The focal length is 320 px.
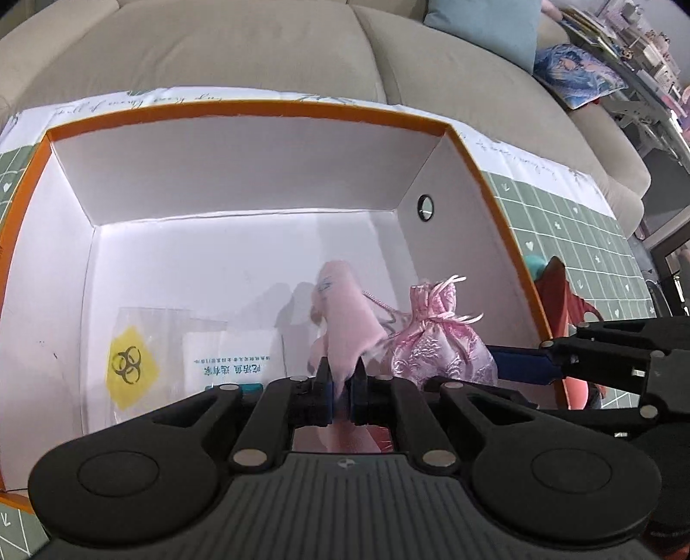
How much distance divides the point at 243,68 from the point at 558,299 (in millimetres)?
484

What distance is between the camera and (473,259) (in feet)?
0.671

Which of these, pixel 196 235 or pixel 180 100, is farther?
pixel 180 100

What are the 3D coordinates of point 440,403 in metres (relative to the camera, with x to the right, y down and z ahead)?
(0.027, 0.034, 0.087)

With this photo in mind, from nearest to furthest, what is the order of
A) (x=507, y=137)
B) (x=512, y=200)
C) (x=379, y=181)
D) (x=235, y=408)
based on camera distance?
(x=235, y=408) → (x=379, y=181) → (x=512, y=200) → (x=507, y=137)

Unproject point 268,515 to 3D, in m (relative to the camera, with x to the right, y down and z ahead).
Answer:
(-0.013, 0.038, 0.042)

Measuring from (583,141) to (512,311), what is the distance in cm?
86.3

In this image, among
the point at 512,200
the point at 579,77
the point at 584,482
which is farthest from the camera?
the point at 579,77

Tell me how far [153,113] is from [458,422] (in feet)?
0.692

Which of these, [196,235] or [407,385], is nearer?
[407,385]

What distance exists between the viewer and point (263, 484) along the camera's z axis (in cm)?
5.0

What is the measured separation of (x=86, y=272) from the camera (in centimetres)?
19.3

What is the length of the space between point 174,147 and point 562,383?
10.57 inches

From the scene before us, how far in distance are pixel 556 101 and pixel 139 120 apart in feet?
3.550

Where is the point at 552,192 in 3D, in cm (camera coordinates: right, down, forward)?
(34.0, -15.6, 43.6)

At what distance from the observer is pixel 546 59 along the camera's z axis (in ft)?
2.398

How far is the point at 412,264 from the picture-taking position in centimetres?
27.7

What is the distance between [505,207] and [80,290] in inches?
17.98

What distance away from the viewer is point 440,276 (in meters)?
0.242

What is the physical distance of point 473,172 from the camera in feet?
0.632

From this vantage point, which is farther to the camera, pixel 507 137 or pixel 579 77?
pixel 579 77

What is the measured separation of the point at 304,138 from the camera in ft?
0.647

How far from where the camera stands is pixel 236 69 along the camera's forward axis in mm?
366
